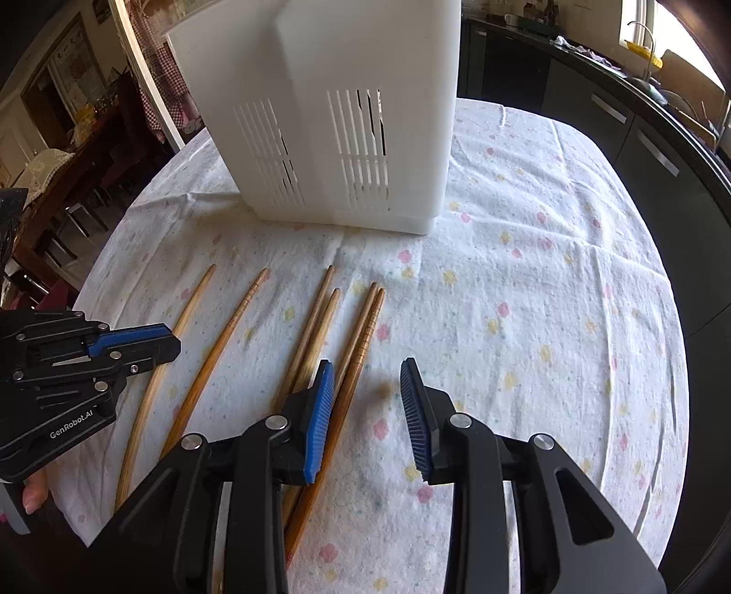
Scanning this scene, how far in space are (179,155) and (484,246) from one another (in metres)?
0.41

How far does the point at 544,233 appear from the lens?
163 mm

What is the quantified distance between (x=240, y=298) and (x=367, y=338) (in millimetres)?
85

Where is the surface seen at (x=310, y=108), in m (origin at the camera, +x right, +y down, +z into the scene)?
(-0.024, -0.088, 0.105)

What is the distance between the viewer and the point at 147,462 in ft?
0.38

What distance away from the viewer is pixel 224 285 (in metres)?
0.17

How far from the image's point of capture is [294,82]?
0.09 meters

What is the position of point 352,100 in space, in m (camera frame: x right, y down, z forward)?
(-0.004, -0.086, 0.098)

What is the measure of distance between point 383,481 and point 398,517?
2.0 cm

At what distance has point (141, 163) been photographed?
1.14 metres

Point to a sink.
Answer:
(651, 89)

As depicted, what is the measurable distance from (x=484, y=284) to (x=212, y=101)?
183 millimetres

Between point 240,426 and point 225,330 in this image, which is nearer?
point 240,426

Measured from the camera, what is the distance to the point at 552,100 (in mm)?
541

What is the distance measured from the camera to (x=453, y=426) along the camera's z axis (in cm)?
7.3

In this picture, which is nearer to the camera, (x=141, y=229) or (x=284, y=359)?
(x=284, y=359)

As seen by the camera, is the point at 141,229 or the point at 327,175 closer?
the point at 327,175

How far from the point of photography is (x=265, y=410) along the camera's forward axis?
0.13 meters
